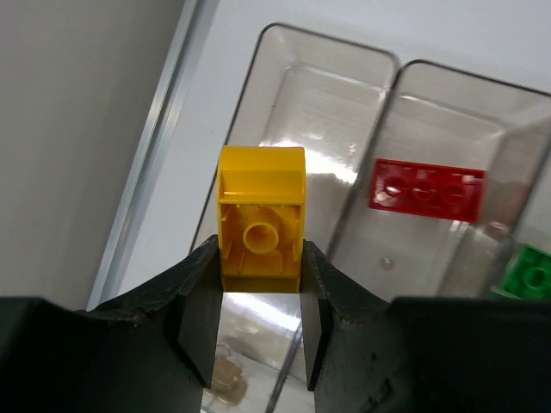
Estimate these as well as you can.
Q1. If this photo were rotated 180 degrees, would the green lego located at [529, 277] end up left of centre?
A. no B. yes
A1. B

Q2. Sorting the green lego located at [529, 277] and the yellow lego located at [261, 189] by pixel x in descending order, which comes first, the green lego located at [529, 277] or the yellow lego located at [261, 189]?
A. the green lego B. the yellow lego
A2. A

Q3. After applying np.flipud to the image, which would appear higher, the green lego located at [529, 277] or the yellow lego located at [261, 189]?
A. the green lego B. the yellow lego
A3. A

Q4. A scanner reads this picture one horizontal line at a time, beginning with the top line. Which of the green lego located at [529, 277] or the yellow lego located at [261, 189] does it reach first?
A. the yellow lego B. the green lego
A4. A

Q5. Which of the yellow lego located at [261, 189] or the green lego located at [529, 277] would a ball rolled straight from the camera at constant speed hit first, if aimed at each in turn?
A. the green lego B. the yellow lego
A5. B

